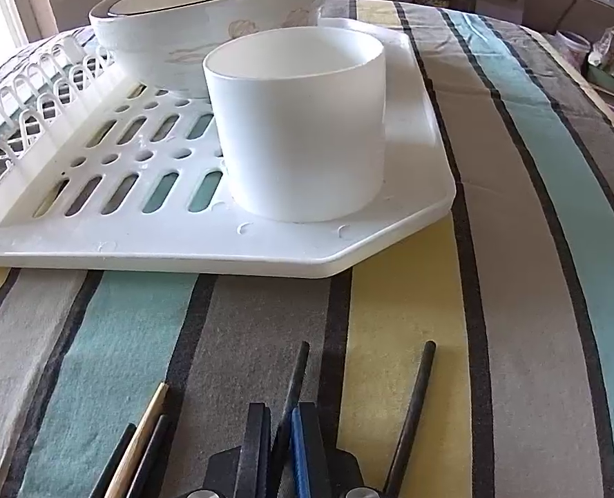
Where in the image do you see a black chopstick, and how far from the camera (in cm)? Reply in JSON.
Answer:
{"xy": [297, 372], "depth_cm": 13.4}

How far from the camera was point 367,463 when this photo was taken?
112mm

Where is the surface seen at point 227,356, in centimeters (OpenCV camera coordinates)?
(-2.7, 3.6, 13.8)

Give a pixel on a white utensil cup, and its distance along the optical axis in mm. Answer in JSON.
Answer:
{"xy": [300, 131], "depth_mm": 135}

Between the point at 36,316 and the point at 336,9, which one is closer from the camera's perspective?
the point at 36,316

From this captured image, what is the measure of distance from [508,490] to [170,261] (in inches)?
5.44

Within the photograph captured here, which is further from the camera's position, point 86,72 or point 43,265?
point 86,72

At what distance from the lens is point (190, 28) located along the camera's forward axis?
19.1cm

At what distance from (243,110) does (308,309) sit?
0.07 m

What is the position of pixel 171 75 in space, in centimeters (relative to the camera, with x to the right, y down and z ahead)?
(-7.5, -10.2, 22.2)

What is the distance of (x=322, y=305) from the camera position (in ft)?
0.50

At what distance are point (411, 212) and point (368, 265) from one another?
0.03m

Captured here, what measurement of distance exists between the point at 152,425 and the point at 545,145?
10.14 inches

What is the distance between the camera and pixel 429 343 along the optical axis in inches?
5.42

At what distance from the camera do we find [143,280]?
0.527 feet

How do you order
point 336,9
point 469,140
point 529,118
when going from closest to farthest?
point 469,140
point 529,118
point 336,9

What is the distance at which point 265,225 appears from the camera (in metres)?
0.16

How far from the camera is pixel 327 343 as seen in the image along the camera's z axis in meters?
0.14

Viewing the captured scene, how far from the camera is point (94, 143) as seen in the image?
23.7cm

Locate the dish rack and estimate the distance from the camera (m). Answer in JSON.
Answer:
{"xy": [141, 255], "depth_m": 0.148}
